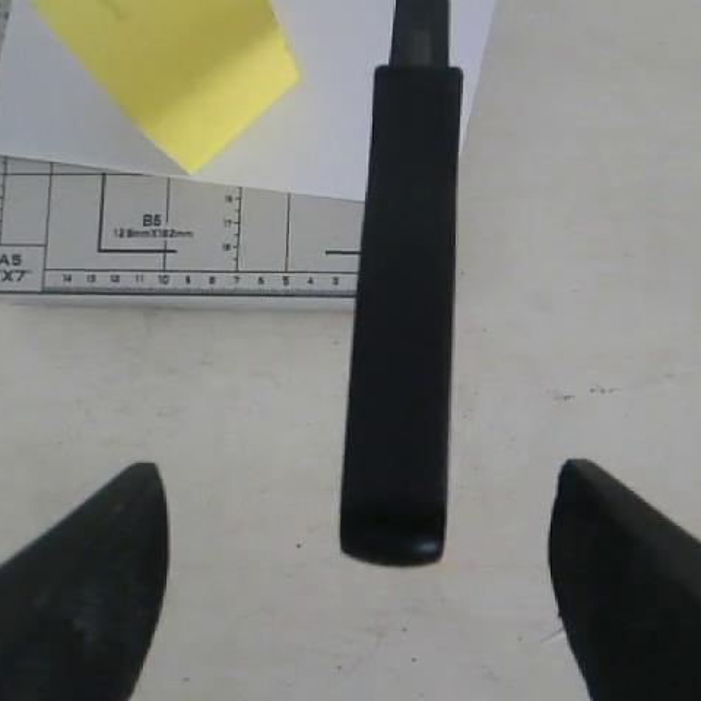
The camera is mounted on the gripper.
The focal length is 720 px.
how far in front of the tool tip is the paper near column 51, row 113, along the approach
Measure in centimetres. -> ~22.1 centimetres
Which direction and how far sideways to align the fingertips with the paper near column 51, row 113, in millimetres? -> Left 129 millimetres
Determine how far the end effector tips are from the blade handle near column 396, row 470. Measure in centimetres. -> ~0.9 centimetres
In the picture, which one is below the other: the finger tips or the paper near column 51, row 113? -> The finger tips
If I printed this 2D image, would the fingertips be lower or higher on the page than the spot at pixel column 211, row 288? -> Lower
